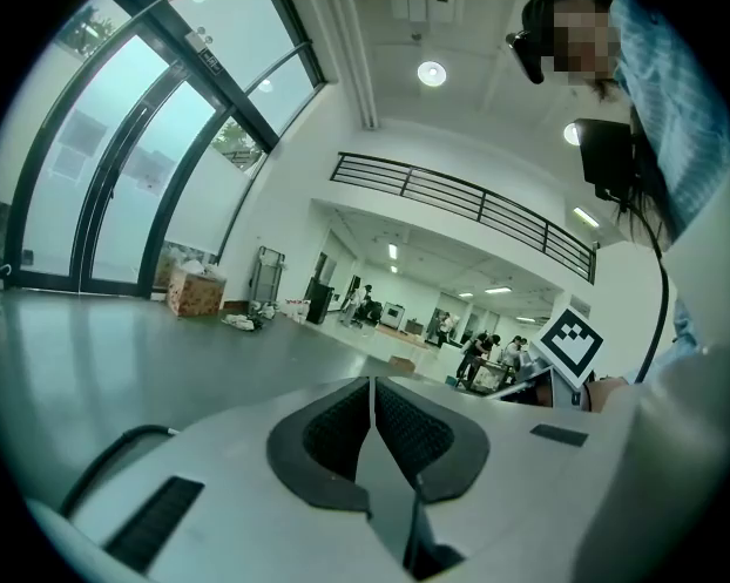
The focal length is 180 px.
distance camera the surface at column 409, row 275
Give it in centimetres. about 623.7 cm
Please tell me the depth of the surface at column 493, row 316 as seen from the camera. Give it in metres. about 5.757 m
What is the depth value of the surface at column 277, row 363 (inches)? about 63.3 in
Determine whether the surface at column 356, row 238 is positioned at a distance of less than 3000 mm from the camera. no
